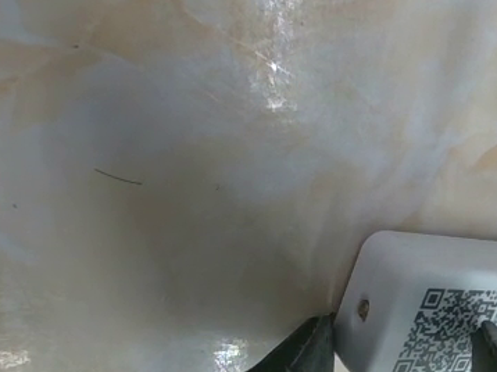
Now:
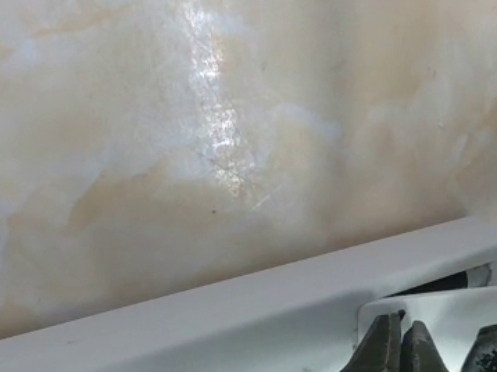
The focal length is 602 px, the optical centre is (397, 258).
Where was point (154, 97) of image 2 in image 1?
out of view
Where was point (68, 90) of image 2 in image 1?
out of view
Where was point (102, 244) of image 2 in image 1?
[481, 188]
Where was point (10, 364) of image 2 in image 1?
[427, 257]
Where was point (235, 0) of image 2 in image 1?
out of view
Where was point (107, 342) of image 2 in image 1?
[481, 262]
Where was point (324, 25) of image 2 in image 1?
out of view
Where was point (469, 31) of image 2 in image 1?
out of view
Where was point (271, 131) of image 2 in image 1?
out of view
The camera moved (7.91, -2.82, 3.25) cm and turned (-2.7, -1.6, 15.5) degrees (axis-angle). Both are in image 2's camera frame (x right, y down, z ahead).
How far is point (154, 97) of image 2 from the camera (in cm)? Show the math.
Same point in image 1: out of view, so can't triangulate
Estimated depth ~ 11.6 cm
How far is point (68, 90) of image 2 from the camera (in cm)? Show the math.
Same point in image 1: out of view, so can't triangulate
Estimated depth ~ 10.6 cm
